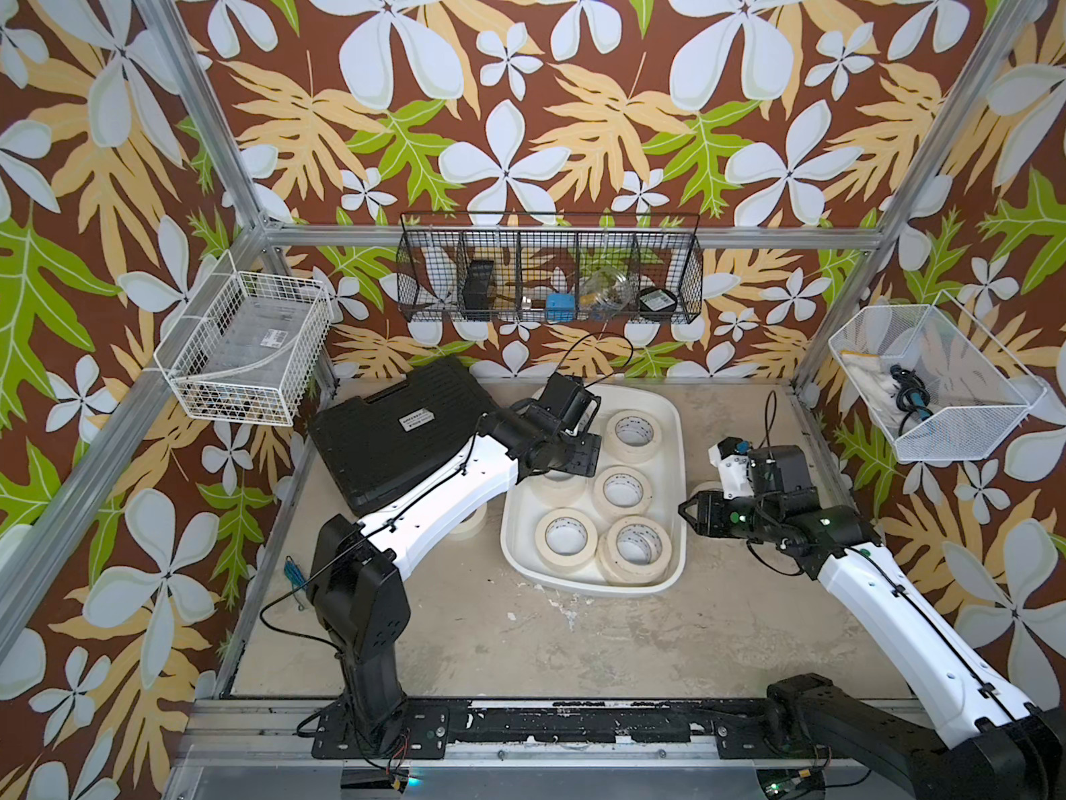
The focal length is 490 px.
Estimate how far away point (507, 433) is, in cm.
58.7
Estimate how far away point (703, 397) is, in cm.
121.6
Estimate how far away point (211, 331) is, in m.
0.774
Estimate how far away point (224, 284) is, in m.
0.810
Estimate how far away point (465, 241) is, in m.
0.949
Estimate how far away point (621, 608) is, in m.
0.881
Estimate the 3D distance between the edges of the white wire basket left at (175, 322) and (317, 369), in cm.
20.4
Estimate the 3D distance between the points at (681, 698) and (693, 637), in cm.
10.2
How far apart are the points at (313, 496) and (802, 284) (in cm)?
114.2
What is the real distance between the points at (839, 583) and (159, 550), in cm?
87.8
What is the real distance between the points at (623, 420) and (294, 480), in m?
0.746
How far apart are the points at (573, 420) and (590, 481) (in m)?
0.384
